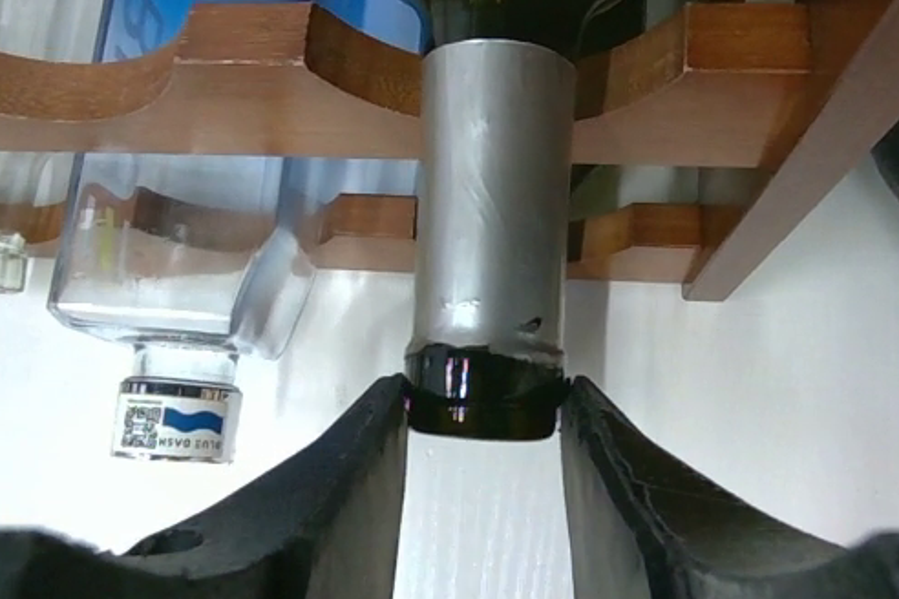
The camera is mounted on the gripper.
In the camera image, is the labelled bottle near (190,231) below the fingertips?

no

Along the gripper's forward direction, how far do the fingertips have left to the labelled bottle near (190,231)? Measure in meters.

0.070 m

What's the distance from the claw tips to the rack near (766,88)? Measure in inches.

3.0 in

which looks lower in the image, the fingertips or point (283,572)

point (283,572)

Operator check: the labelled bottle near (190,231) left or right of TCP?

left

